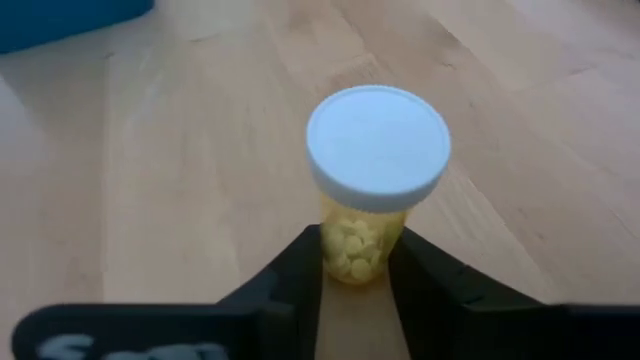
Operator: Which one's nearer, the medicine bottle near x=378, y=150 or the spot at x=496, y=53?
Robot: medicine bottle near x=378, y=150
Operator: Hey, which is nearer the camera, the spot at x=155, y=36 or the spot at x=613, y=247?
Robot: spot at x=613, y=247
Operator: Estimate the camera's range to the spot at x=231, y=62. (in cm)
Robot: 18
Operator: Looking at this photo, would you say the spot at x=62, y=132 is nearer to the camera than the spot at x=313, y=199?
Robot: no
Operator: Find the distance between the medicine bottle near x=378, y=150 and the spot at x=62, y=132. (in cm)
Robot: 17
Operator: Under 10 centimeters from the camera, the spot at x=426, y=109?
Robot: yes
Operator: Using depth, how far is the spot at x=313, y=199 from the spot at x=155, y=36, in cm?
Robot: 16
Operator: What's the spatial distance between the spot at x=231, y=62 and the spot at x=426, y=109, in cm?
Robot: 15
